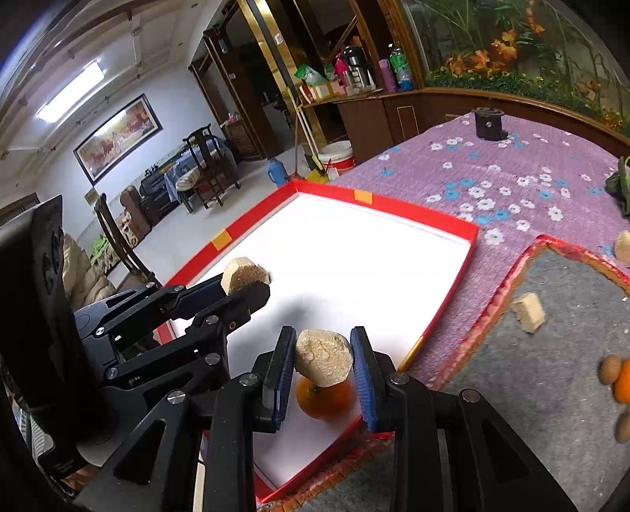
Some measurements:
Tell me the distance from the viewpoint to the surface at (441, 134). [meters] 0.394
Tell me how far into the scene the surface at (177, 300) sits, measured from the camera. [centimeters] 13.1
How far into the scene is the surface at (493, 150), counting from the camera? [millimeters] 312
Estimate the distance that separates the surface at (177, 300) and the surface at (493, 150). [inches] 19.4
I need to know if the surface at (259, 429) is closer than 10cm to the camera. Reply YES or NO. YES
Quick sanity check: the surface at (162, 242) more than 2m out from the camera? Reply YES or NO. YES
